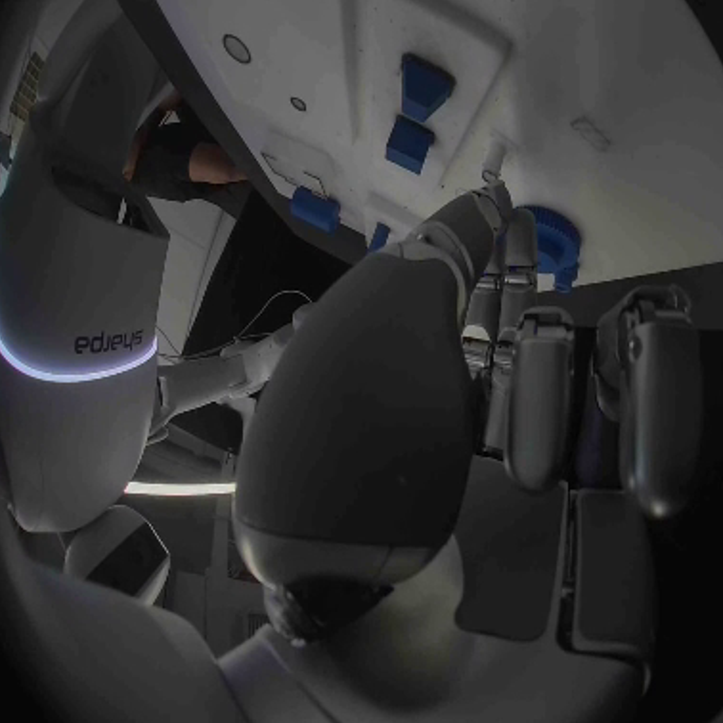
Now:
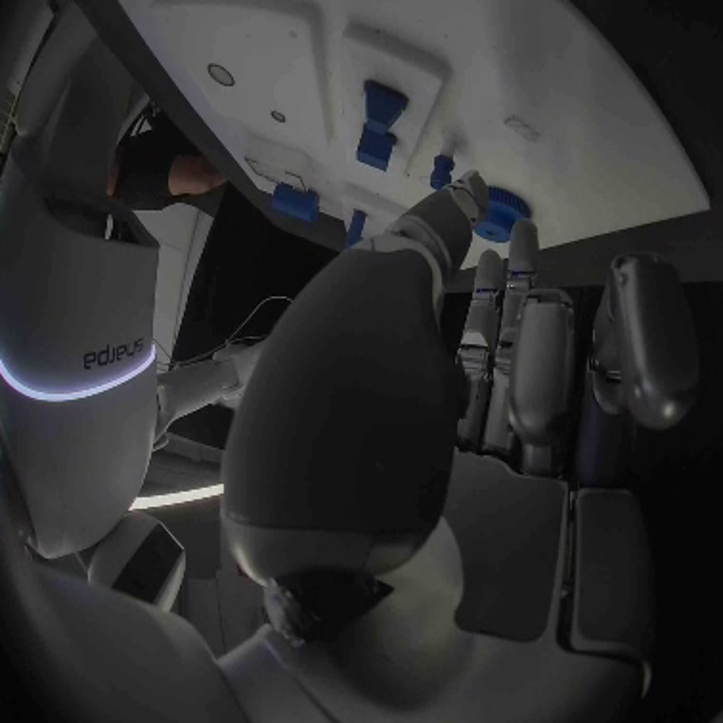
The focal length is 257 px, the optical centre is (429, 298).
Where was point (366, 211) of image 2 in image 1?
[390, 225]
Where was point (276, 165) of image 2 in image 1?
[295, 164]
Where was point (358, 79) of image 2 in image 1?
[395, 52]
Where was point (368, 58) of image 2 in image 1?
[409, 22]
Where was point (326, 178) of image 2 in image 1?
[348, 185]
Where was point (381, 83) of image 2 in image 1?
[423, 57]
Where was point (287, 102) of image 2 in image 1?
[309, 86]
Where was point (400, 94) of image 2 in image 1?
[446, 74]
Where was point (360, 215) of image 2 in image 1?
[384, 229]
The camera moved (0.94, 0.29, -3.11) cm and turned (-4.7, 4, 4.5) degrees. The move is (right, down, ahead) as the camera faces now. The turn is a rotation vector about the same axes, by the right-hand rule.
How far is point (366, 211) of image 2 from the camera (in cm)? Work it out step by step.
Match in image 1: (390, 225)
Lens distortion: too large to triangulate
Depth ≈ 27.1 cm
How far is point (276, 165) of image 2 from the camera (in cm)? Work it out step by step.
Match in image 1: (295, 164)
Lens distortion: too large to triangulate
Depth ≈ 20.8 cm
